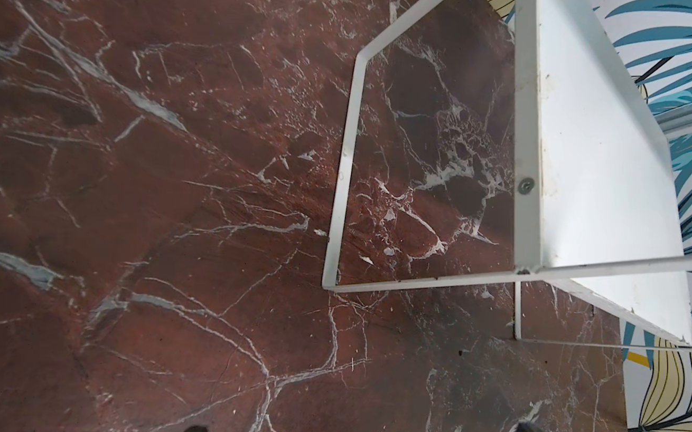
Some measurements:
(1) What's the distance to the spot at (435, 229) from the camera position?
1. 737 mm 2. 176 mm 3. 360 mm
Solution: 3
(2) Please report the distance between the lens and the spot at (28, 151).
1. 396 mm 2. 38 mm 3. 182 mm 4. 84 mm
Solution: 3
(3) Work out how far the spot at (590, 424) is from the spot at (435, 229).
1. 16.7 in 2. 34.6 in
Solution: 1
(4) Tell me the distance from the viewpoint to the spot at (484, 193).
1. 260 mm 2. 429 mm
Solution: 2
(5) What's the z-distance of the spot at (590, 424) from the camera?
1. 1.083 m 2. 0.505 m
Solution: 2
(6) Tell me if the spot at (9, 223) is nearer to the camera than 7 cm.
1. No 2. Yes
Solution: 1
